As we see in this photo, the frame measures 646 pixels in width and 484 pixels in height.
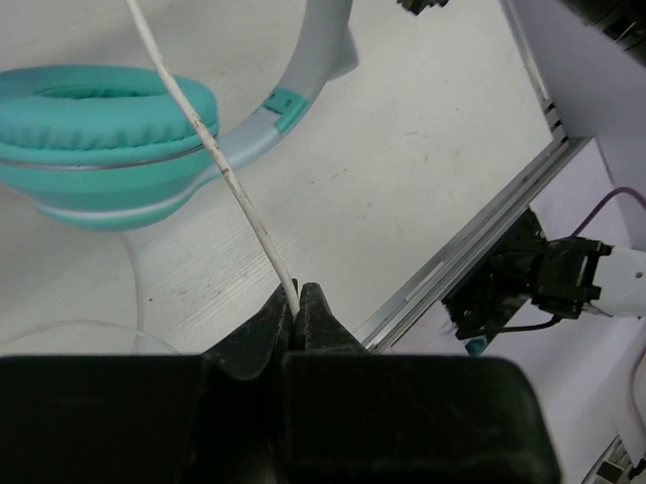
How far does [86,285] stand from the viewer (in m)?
0.325

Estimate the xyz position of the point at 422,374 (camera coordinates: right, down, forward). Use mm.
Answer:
(9, 11, 33)

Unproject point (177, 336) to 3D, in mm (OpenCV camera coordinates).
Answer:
(-126, 82, 360)

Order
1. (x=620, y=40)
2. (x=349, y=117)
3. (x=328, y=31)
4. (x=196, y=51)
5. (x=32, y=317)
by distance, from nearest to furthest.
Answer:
1. (x=620, y=40)
2. (x=328, y=31)
3. (x=32, y=317)
4. (x=196, y=51)
5. (x=349, y=117)

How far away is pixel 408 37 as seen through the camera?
1.508 feet

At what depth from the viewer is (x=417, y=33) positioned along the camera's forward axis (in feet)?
1.527

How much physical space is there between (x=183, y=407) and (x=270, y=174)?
370 mm

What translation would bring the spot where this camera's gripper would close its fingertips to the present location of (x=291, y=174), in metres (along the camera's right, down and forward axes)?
(-0.019, -0.089, 0.253)

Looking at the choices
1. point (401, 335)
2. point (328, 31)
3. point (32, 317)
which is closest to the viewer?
point (328, 31)

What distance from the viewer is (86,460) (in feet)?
0.095

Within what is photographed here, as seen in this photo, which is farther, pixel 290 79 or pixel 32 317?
pixel 32 317

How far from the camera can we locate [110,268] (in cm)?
33.3

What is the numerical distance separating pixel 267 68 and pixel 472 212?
31.5 centimetres

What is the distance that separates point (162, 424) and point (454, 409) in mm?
23

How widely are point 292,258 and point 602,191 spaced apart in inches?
22.12

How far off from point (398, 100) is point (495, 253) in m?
0.245

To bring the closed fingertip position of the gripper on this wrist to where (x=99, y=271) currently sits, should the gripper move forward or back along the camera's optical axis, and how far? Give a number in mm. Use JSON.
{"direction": "forward", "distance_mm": 180}

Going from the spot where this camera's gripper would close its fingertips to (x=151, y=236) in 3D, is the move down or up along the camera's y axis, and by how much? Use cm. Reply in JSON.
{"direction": "up", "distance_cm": 2.5}

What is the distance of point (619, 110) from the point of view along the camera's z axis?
0.575 meters

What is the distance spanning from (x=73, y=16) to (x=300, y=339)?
356 millimetres

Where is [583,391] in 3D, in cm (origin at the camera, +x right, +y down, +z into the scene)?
(45.5, 24.8, 66.4)

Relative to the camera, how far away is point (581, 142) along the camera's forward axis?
626mm

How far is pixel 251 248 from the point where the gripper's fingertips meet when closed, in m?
0.245

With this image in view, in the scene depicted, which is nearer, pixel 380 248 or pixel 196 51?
pixel 196 51

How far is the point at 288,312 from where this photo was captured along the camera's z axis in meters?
0.109

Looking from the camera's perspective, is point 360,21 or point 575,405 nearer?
point 360,21

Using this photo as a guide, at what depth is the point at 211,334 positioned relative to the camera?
1.226 feet
